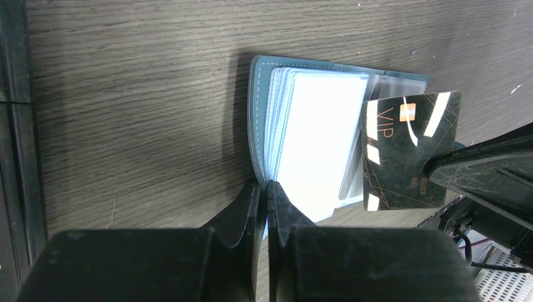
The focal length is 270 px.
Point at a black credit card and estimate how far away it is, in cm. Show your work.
Pixel: (409, 151)
Edges: (363, 153), (452, 149)
Size in the image = sqrt((452 - 363)^2 + (153 - 149)^2) = 89 px
Real size: about 5.6 cm
Distance = focal length * real size / size in the image = 270 * 5.6 / 89 = 17.0 cm
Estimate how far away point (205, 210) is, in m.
0.147
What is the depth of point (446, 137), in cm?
16.9
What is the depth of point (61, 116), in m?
0.095
